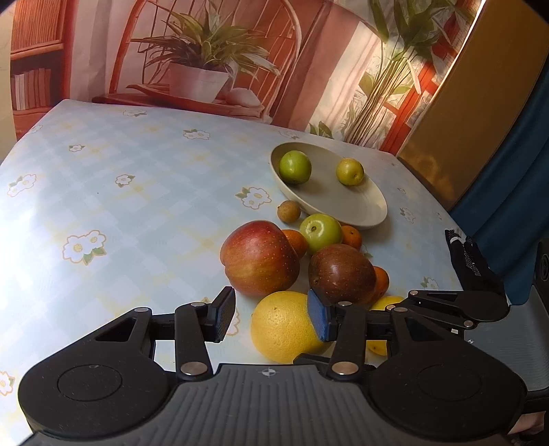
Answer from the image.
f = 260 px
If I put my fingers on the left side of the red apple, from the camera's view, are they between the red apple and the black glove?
no

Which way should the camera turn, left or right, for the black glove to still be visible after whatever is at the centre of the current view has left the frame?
right

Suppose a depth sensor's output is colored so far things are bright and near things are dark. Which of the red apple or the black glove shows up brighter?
the black glove

